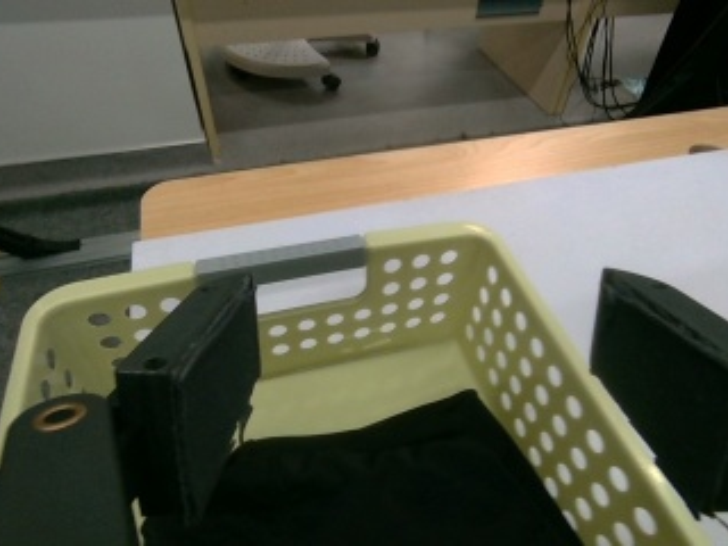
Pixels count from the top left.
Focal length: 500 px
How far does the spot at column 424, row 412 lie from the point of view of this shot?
24.8 cm
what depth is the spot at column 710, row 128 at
53.2 cm
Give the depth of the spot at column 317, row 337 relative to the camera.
26.8 cm
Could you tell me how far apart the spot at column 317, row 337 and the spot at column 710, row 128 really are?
52.3 cm
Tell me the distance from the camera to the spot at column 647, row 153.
49.2 cm
